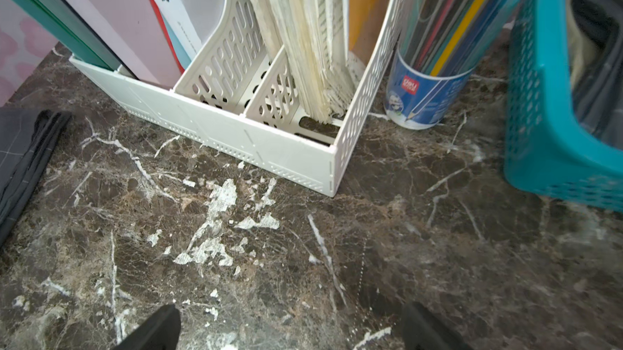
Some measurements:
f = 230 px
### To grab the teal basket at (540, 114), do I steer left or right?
Right

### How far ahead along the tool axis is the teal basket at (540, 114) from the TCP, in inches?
3.4 in

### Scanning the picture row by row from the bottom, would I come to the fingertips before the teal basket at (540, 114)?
Yes

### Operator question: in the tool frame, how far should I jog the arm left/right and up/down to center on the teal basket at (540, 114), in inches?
Right by 6.1 in, up by 2.4 in

